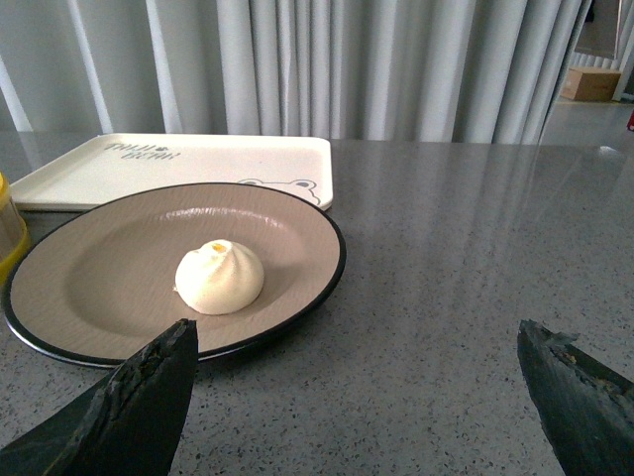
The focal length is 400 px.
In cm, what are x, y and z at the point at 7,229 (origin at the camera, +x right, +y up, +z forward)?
(-26.2, 1.1, 33.0)

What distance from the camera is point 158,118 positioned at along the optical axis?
0.724 metres

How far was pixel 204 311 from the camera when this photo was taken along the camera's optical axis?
0.831 ft

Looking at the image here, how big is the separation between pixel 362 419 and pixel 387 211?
0.276m

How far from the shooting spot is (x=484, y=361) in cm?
25.8

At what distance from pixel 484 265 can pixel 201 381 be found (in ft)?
0.859

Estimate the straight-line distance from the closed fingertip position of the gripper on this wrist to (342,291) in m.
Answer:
0.223

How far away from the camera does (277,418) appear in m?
0.219

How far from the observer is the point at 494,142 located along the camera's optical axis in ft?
2.368

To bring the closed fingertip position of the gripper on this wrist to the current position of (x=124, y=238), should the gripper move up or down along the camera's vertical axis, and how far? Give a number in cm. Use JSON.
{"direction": "up", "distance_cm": 2.6}

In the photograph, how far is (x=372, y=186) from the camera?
0.516 metres

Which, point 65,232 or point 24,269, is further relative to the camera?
point 65,232

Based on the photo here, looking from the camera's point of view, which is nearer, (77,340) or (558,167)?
(77,340)

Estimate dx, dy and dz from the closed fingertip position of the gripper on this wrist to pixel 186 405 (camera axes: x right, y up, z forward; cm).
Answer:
(-3.9, -1.6, -0.7)

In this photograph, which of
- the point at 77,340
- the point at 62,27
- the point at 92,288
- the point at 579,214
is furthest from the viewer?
the point at 62,27

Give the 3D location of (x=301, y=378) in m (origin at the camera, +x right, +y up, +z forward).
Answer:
(-0.010, -0.084, 0.244)

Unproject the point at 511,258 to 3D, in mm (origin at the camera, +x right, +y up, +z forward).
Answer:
(183, -15, 371)

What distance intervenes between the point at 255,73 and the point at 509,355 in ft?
1.892

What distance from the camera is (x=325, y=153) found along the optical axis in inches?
24.10

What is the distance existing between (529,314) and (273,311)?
0.200 m

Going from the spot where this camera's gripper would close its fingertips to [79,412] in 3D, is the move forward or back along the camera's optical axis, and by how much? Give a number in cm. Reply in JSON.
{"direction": "back", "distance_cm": 3.4}

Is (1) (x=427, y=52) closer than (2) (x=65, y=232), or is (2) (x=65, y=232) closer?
(2) (x=65, y=232)

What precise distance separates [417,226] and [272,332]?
0.842 feet

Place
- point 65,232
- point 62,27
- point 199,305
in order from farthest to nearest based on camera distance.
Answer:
point 62,27 > point 65,232 > point 199,305

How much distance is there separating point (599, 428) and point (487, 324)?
9.04 inches

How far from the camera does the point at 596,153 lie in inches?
26.21

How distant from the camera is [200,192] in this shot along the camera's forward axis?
0.364m
